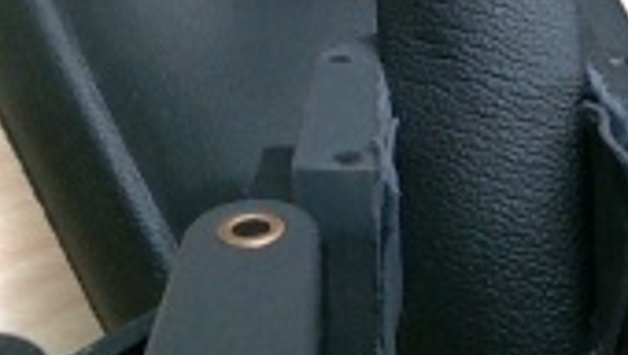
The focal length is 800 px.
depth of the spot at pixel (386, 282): 7.8 cm
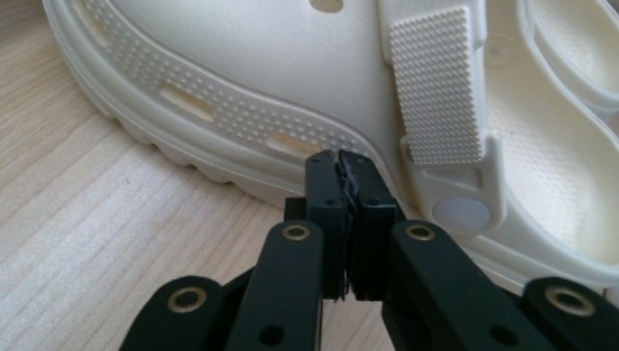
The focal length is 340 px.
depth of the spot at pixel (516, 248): 10.4 cm
